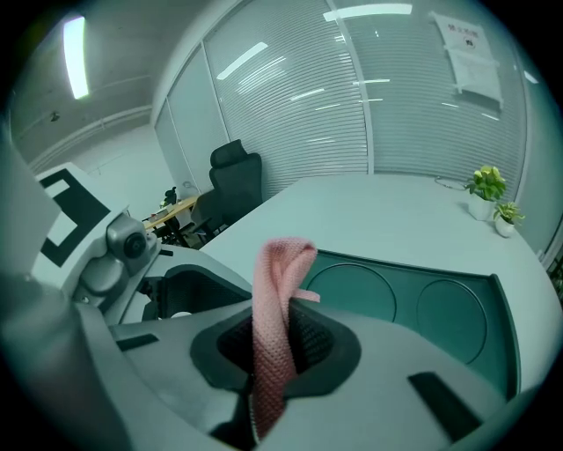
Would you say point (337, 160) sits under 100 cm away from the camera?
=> Yes
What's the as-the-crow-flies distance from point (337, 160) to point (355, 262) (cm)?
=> ~76.9 cm
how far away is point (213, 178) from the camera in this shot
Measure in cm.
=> ~104.2 cm
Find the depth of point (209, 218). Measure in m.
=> ~1.059 m
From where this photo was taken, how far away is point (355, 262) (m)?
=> ~0.129 m
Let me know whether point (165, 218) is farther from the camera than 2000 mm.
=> No
